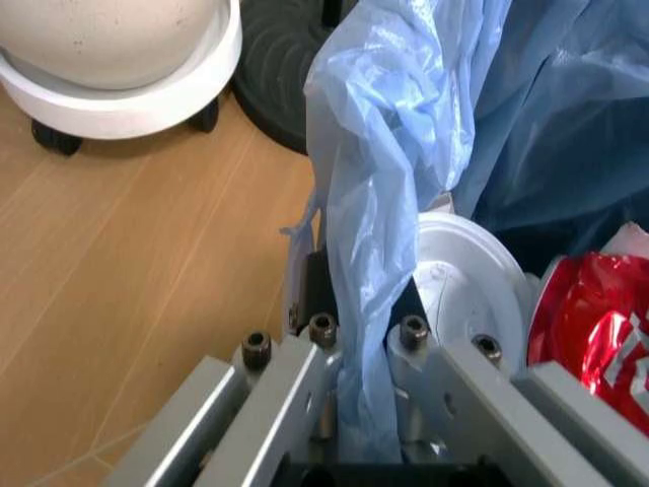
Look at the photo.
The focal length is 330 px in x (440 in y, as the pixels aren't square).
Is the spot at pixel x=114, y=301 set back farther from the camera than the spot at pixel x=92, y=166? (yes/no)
No.
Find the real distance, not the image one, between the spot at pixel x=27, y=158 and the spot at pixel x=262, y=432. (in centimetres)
68.2 centimeters.
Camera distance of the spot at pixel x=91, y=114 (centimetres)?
47.2 centimeters.
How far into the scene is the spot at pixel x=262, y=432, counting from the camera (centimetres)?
6.5 centimeters.
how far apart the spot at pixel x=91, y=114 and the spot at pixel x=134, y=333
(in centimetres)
24.5 centimeters.
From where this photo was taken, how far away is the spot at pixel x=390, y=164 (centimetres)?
8.0 centimeters.
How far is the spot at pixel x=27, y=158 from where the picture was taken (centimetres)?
53.9 centimeters.
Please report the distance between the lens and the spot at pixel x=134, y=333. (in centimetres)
45.3 centimeters.
